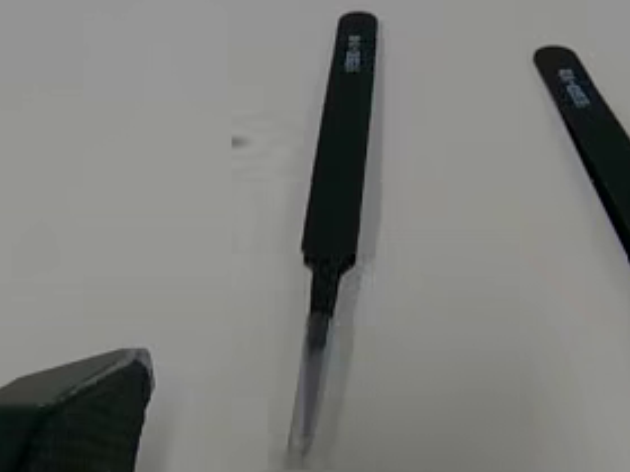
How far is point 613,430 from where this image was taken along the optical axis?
116mm

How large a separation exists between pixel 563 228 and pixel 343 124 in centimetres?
4.3

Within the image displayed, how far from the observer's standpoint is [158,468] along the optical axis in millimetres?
117

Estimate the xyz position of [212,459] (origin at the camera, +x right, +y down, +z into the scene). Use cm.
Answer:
(-1.4, 3.0, 11.7)

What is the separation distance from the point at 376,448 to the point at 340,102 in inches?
2.79

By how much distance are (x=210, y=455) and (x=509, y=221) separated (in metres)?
0.063

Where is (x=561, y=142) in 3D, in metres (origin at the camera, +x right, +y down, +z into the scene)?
(0.045, -0.017, 0.159)

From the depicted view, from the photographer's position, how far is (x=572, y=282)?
13.5 centimetres

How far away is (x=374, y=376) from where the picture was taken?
0.411 ft

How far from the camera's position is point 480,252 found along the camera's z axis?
0.464 feet

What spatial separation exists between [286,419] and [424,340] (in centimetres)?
2.4

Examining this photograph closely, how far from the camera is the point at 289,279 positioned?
14.0cm

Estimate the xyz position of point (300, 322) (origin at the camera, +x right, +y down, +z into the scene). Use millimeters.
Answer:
(-2, 13, 133)

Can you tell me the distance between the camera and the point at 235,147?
0.164 metres

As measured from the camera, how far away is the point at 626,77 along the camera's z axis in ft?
0.561

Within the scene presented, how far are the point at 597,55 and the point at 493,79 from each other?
0.023 m

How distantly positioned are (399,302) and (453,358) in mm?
13

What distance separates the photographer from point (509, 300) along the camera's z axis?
13.4cm
